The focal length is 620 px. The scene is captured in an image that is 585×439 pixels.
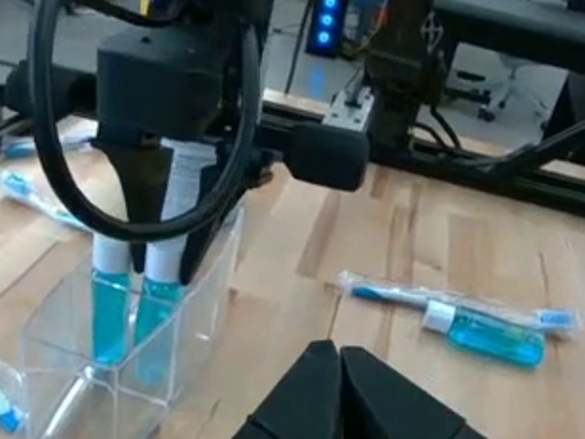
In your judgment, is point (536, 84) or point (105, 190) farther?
point (536, 84)

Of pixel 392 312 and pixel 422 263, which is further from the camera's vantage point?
pixel 422 263

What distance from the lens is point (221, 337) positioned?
0.374m

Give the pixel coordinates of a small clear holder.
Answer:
(128, 362)

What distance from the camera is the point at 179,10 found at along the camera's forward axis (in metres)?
0.286

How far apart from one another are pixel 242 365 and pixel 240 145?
14.1cm

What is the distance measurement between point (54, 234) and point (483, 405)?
0.311 m

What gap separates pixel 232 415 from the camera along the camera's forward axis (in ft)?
1.065

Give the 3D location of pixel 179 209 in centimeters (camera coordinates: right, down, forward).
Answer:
(-5.8, -0.5, 31.8)

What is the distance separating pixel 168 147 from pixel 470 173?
358mm

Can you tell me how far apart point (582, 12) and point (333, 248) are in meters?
0.708

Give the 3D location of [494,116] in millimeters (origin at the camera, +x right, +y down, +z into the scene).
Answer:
(917, -461, 2840)

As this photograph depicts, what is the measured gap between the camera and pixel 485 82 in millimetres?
3146

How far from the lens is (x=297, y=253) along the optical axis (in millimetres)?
455

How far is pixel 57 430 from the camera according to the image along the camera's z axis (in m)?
0.302

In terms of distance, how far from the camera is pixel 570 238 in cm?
51.8

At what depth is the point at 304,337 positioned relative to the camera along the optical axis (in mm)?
383

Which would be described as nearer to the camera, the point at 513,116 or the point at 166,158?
the point at 166,158
